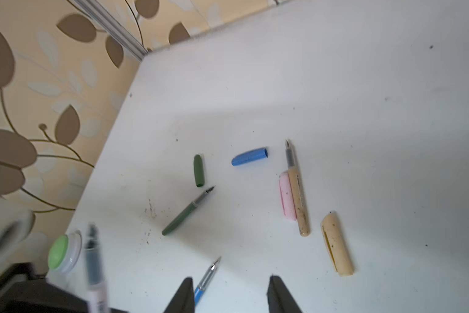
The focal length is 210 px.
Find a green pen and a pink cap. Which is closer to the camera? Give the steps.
Green pen: at (192, 206), depth ≈ 34.1 cm
Pink cap: at (288, 208), depth ≈ 26.3 cm
Comparison: 26.3 < 34.1
Answer: pink cap
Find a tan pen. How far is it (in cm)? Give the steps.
Position in the image: (292, 169)
Edges: (287, 139), (306, 236)
Apparent size = sqrt((306 - 287)^2 + (236 - 139)^2) = 99 px
Physical size ≈ 12.5 cm
Distance = focal length * physical size / apparent size = 210 * 12.5 / 99 = 26.5 cm
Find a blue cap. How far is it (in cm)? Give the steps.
Position in the image: (258, 154)
Edges: (231, 161), (267, 151)
Apparent size = sqrt((267 - 231)^2 + (161 - 151)^2) = 37 px
Physical size ≈ 5.8 cm
Distance = focal length * physical size / apparent size = 210 * 5.8 / 37 = 32.9 cm
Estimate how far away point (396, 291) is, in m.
0.187
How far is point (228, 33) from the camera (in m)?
0.477
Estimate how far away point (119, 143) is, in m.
0.575
